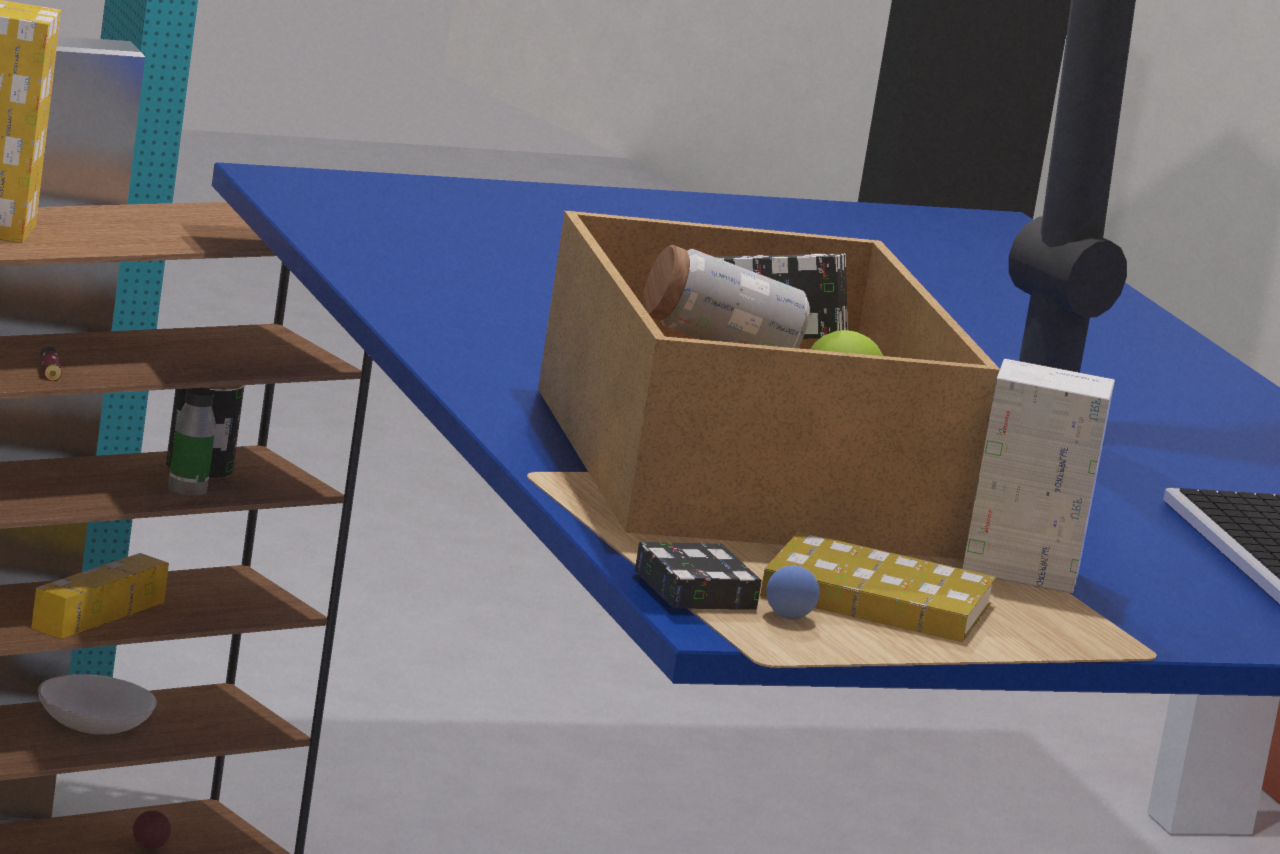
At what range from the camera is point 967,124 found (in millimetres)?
6277

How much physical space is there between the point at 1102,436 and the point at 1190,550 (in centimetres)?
25.9

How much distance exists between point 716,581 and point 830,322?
0.453 m

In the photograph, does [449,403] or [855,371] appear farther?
[449,403]

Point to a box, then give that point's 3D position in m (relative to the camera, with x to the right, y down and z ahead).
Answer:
(1038, 475), at (0.334, 0.041, 3.887)

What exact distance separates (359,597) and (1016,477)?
2315 millimetres

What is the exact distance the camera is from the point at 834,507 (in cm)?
391.7

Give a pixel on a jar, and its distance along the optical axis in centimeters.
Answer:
(723,301), 400.7 centimeters

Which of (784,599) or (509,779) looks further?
(509,779)

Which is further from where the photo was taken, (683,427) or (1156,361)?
(1156,361)

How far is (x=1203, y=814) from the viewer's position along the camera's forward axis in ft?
18.719

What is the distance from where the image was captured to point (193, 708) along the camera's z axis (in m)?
5.191

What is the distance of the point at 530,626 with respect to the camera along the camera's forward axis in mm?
6088

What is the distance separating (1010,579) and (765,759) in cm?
185.6

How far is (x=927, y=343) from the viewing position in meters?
4.083

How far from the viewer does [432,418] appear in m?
4.199

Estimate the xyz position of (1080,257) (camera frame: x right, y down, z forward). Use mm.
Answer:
(408, -157, 4300)

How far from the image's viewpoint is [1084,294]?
4.319 meters

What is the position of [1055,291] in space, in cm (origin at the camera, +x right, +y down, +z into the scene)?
(38.7, -12.6, 431.8)
